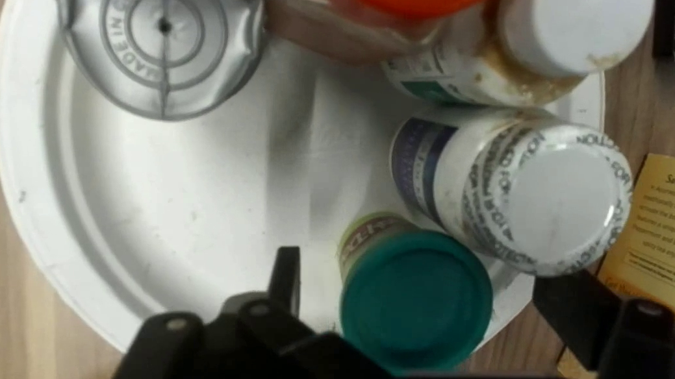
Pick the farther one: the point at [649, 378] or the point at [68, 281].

the point at [68, 281]

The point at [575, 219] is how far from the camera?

12 cm

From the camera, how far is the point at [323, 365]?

9 cm

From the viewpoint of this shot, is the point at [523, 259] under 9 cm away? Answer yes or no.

no

